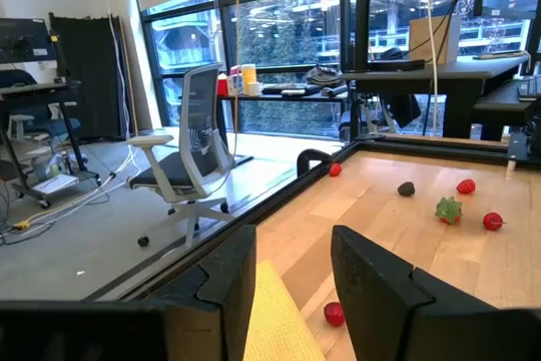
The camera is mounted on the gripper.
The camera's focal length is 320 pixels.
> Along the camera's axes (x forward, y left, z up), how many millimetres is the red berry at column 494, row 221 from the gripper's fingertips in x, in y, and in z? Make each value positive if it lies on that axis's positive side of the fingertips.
(327, -300, -33)
